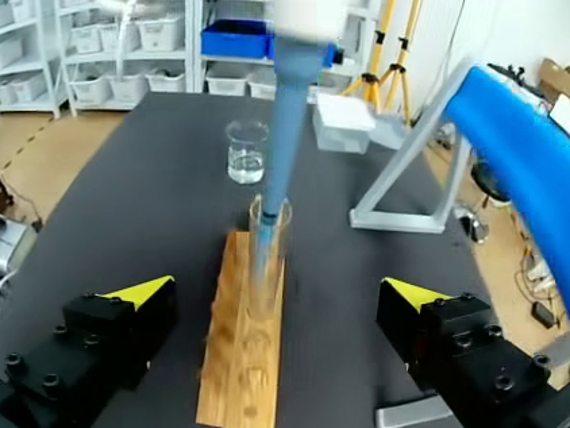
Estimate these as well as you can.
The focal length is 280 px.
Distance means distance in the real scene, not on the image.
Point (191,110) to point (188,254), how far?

40.0 cm

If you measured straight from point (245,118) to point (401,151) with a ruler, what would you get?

38.4 cm

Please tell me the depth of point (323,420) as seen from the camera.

23.2 cm

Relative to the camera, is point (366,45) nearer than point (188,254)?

no

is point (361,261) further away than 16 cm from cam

yes

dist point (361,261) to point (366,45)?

208.0 cm

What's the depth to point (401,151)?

33.1 cm

